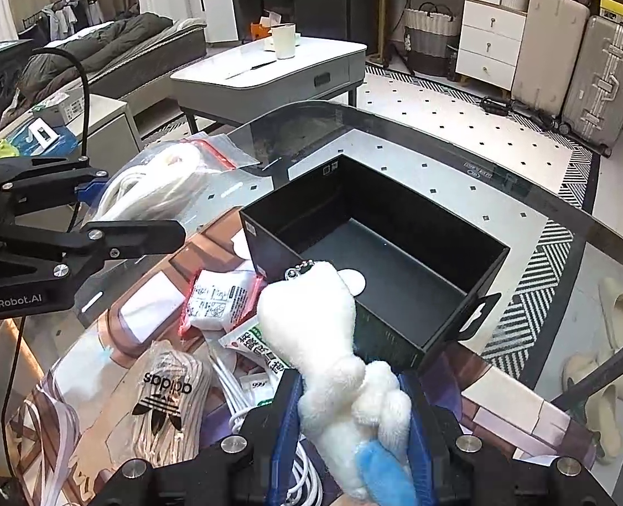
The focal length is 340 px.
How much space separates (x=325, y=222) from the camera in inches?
12.86

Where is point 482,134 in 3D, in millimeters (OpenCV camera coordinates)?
(731, -550, 1299)

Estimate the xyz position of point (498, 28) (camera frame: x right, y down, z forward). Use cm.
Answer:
(90.5, -122.0, 128.1)

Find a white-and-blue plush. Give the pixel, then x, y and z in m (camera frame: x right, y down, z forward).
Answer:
[333,356], at (0.007, 0.034, 0.108)

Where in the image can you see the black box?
[477,268]

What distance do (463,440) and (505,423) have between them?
0.18 metres

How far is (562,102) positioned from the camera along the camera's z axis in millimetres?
1274

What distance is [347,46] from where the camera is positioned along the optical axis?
114.5 centimetres

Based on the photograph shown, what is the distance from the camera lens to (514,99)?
1.48 meters

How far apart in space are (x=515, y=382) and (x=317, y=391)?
20.8cm

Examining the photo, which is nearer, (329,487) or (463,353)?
(329,487)

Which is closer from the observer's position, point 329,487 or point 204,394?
point 329,487

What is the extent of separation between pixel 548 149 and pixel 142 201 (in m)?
1.65

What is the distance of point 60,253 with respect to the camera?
12.0cm

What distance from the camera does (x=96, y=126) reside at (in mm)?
594

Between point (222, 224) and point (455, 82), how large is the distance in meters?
1.94

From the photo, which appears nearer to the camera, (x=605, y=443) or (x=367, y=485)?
(x=367, y=485)

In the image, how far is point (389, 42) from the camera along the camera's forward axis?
201.2cm

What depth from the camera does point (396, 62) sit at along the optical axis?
78.92 inches
